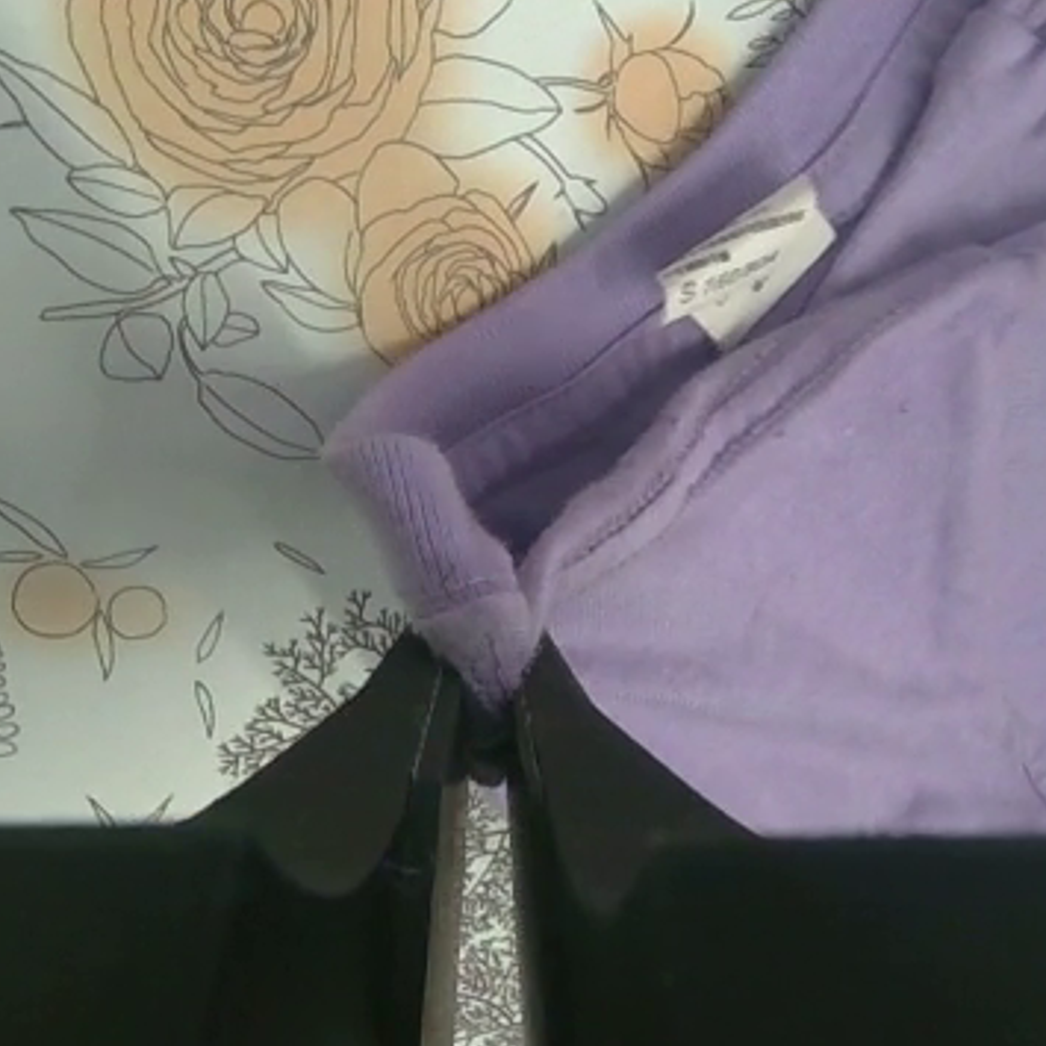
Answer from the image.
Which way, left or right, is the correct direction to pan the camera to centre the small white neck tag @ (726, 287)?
right
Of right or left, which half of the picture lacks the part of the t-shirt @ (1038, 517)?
left
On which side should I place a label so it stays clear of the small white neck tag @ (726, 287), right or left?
left
